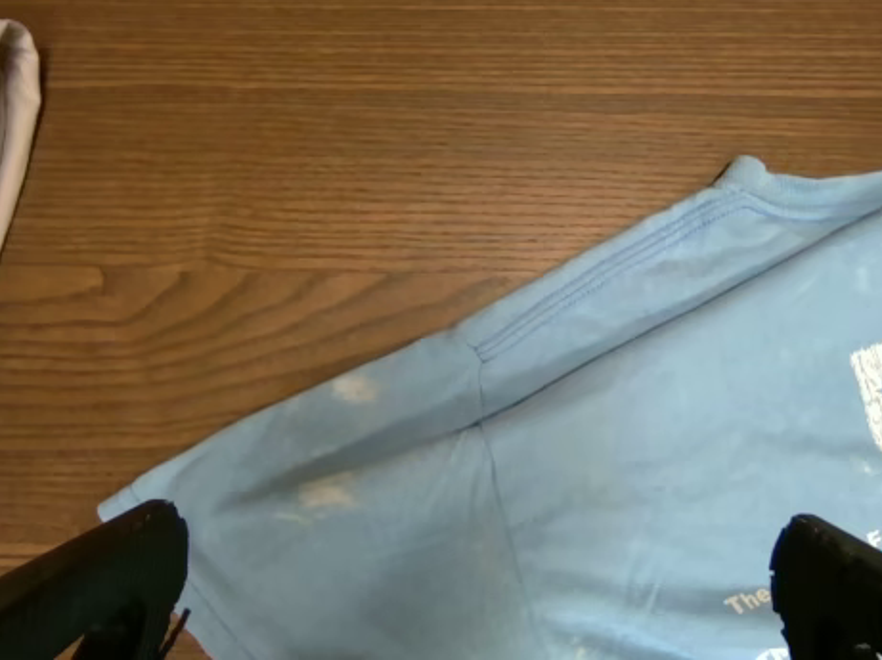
Operator: tcp to the fabric @ (812, 351) along the approach axis, how far
Robot: approx. 18.7 cm
Operator: How should I move, left or right, to get my gripper in line with the fabric @ (812, 351)?
Robot: right
